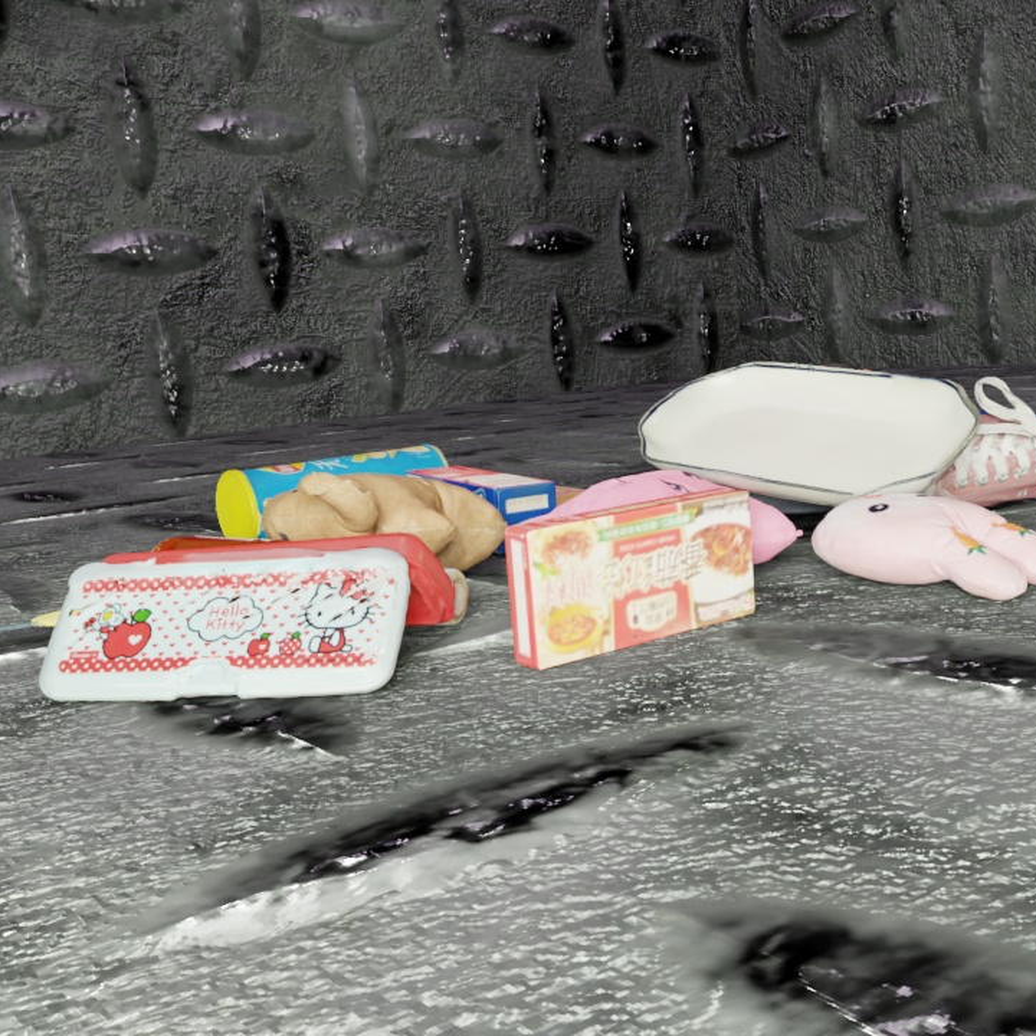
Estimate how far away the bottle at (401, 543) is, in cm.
81.6
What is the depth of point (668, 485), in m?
0.847
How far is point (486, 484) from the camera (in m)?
1.101
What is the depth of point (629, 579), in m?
0.719
